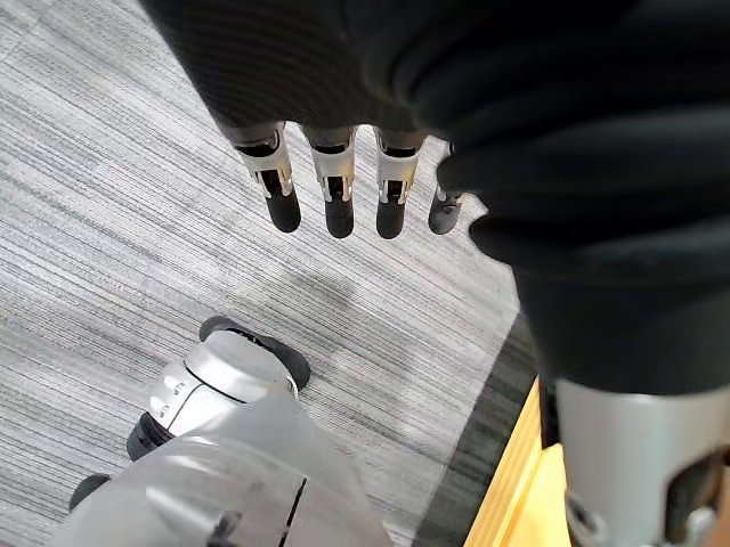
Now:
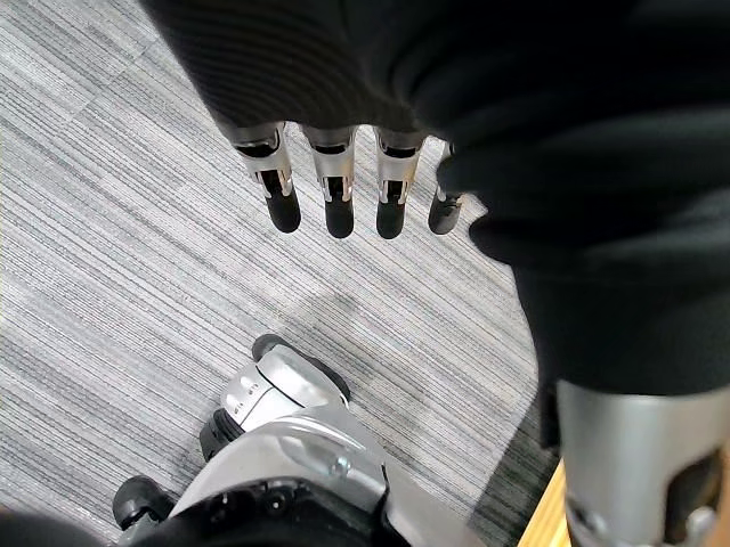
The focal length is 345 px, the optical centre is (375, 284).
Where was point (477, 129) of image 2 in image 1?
on the gripper
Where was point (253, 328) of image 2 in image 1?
[198, 312]
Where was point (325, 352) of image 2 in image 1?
[281, 330]
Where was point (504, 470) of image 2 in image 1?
[475, 425]
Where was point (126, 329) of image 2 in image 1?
[56, 327]
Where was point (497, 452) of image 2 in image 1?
[467, 409]
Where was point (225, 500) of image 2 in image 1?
moved
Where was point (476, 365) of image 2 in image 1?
[439, 326]
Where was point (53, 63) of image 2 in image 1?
out of view
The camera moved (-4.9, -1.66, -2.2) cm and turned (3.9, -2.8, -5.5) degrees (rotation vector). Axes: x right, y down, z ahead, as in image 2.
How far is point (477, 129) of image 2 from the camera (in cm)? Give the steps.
Match in image 1: it moves with the camera, so can't triangulate
Estimated depth ~ 5.5 cm
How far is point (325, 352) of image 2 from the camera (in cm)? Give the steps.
Match in image 1: (281, 330)
Lens distortion: small
With the camera's turn undone = (281, 330) rotated by (-3.9, 2.8, 5.5) degrees = (293, 345)
Parallax in x = 293 - 325 = -32 px
Pixels from centre = 293 - 375 = -82 px
Depth = (focal length * move right - pixels from centre * move ahead) / parallax = (345 * (-4.9) - (-82) * (-2.2)) / (-32) = (-1690.5 - 180.4) / (-32) = -1870.9 / (-32) = 58.5 cm
